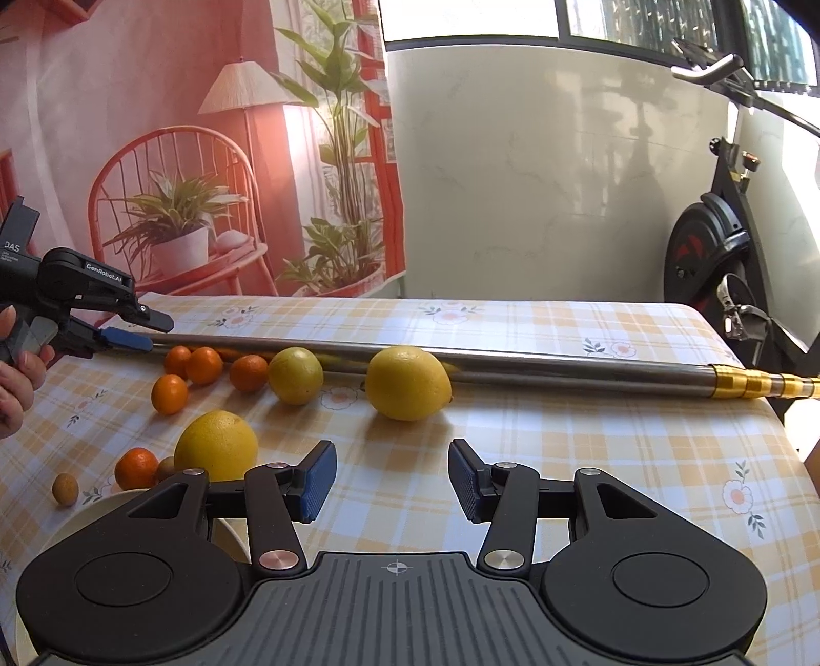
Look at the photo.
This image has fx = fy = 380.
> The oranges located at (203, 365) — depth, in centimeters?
The oranges located at (203, 365) sits about 33.8cm away.
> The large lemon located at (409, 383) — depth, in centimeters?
The large lemon located at (409, 383) sits about 26.1cm away.
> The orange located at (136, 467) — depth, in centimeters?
The orange located at (136, 467) sits about 22.5cm away.
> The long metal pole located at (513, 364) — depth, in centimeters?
The long metal pole located at (513, 364) sits about 29.2cm away.
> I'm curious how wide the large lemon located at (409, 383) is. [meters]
Just about 0.063m.
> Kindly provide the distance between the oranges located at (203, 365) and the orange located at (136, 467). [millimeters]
Roughly 134mm.
